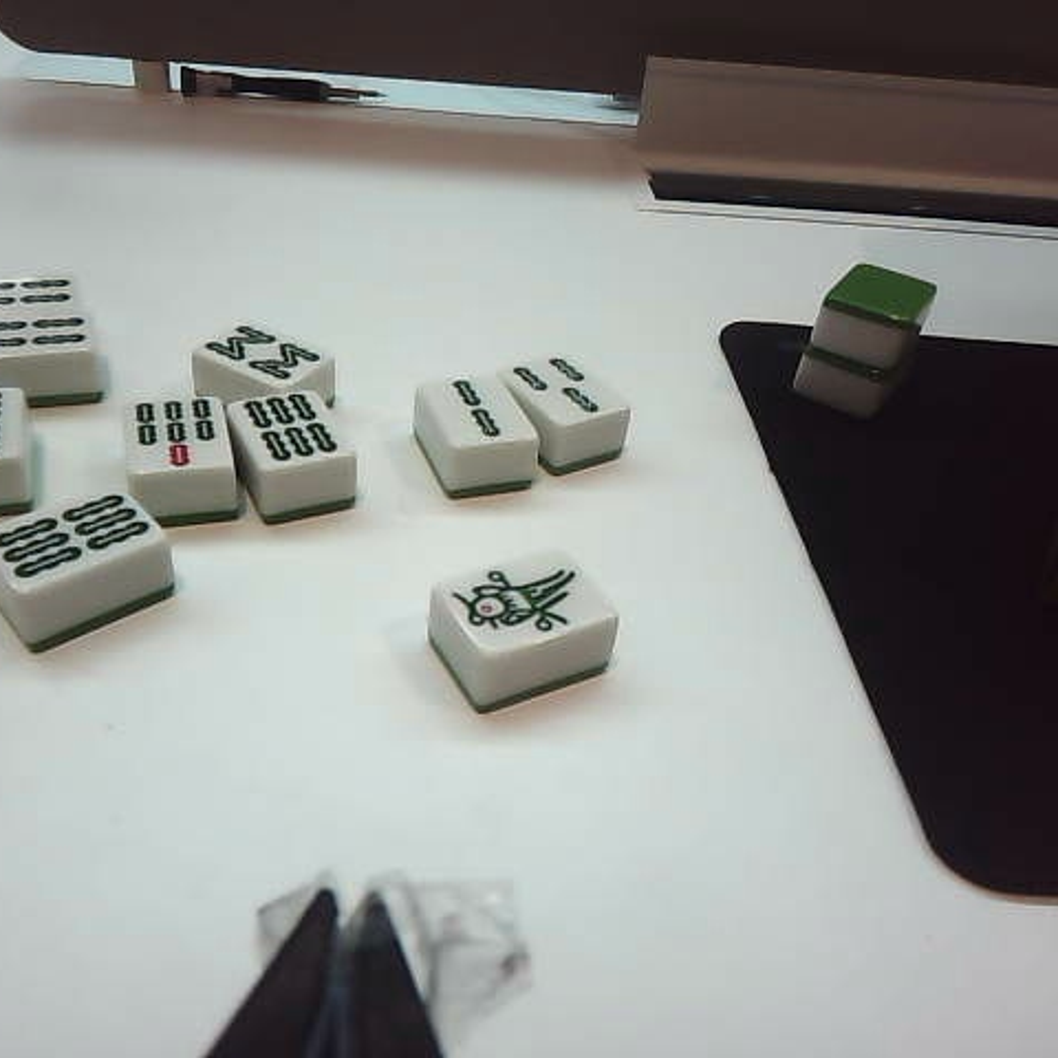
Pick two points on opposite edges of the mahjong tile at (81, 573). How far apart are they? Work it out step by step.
True size ~ 3.7 cm
Opposite edges: (54, 506), (102, 625)
Size in the image = sqrt((102 - 54)**2 + (625 - 506)**2) = 128 px
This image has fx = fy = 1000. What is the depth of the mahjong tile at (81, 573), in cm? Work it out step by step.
Depth = focal length * true size / size in the image = 1000 * 3.7 / 128 = 28.9 cm
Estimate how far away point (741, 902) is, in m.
0.229
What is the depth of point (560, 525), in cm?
33.5
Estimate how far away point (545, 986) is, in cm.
21.1
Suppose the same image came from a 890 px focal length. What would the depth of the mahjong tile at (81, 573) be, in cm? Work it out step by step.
Depth = focal length * true size / size in the image = 890 * 3.7 / 128 = 25.7 cm
